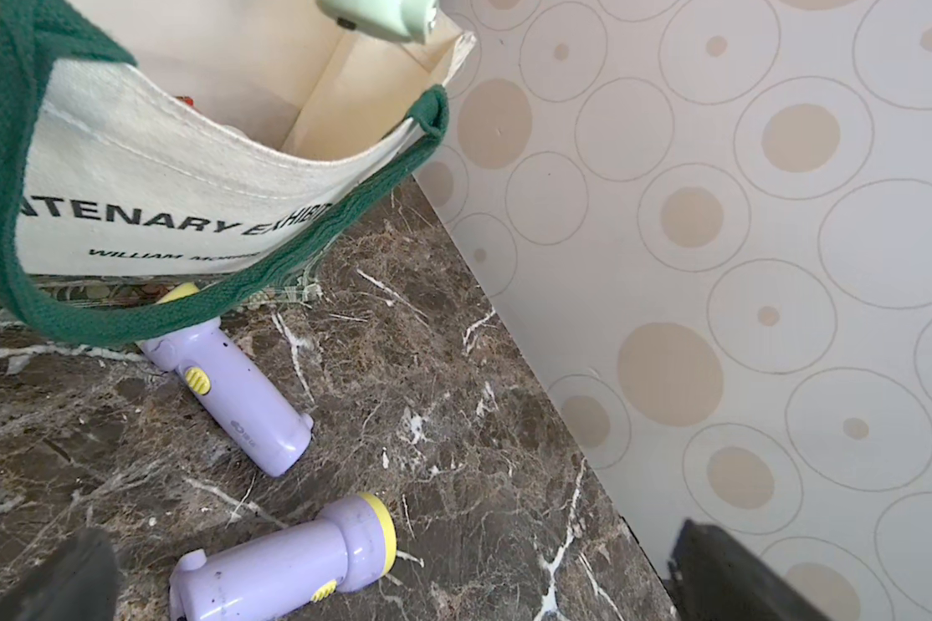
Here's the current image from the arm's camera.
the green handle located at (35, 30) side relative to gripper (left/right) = Left.
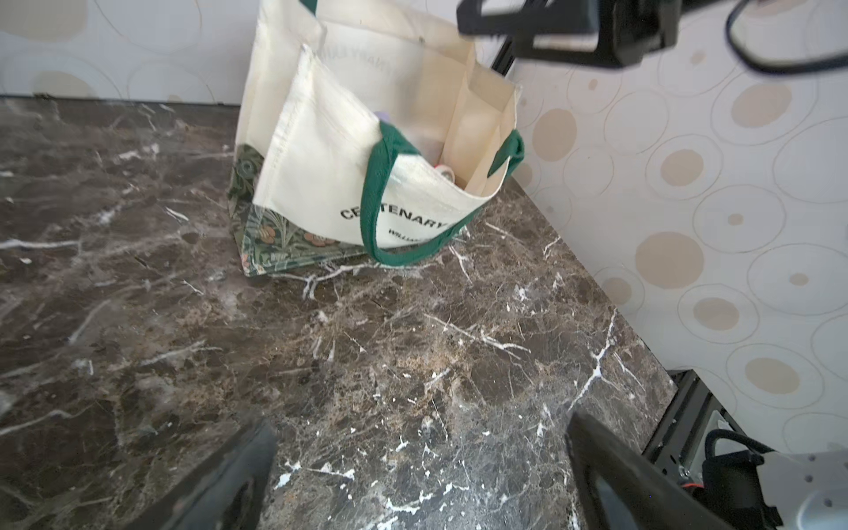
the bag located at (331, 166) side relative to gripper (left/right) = Left.
